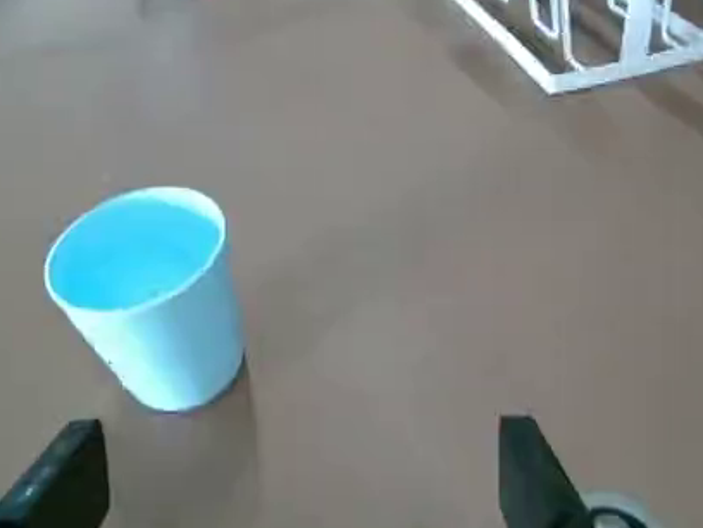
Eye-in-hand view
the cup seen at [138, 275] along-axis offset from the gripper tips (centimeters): 17.2
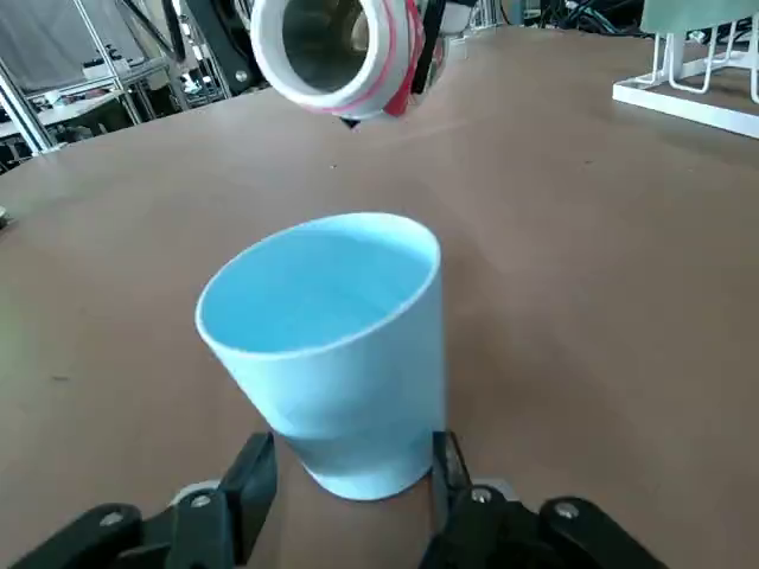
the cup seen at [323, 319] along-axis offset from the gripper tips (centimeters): 2.9
